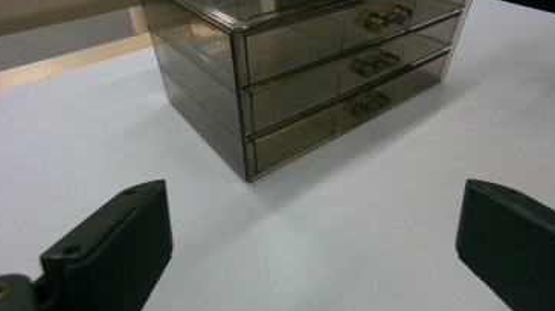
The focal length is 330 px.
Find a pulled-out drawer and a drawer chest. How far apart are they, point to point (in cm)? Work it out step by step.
Pulled-out drawer: at (278, 144), depth ≈ 22.5 cm
Drawer chest: at (288, 61), depth ≈ 19.2 cm
Difference in the image plane ≈ 4.6 cm
Depth difference = 22.5 - 19.2 = 3.3 cm
Total distance = sqrt(difference in the image plane^2 + depth difference^2) = sqrt(4.6^2 + 3.3^2) = 5.7 cm
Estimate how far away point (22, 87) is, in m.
0.319
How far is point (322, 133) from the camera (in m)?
0.249
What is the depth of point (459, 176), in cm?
23.8
